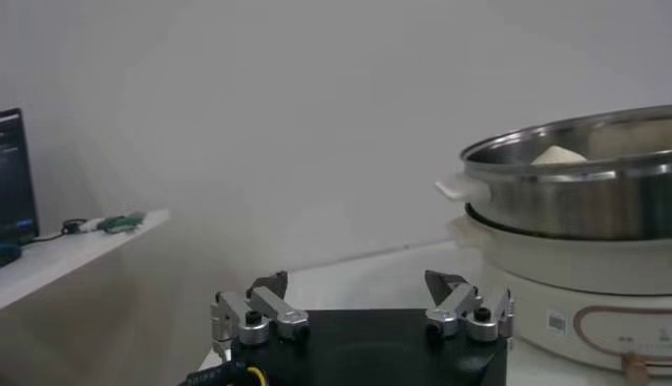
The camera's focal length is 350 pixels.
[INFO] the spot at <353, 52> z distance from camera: 67.1cm
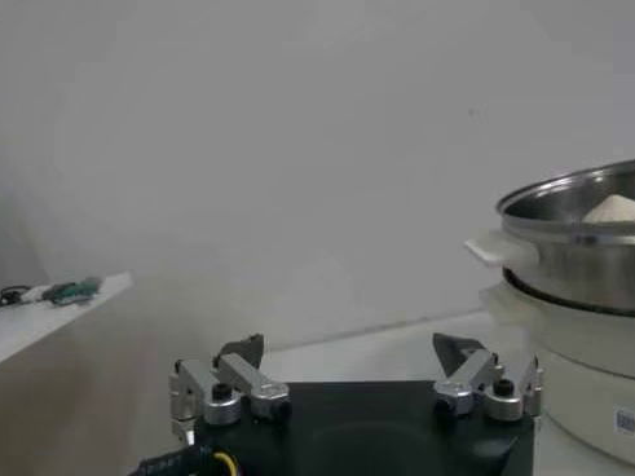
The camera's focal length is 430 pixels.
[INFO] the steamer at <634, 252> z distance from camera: 30.0cm
